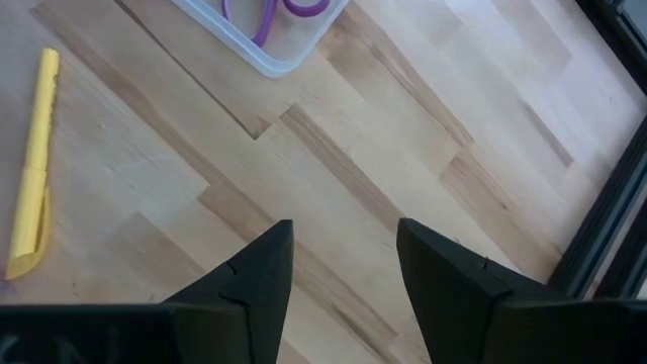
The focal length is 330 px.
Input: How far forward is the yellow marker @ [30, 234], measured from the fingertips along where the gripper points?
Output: The yellow marker @ [30, 234]: 0.073m.
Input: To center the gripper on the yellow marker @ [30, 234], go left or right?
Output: That's left.
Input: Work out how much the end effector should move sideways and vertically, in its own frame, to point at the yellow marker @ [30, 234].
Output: Move 0.182m left and 0.041m down.
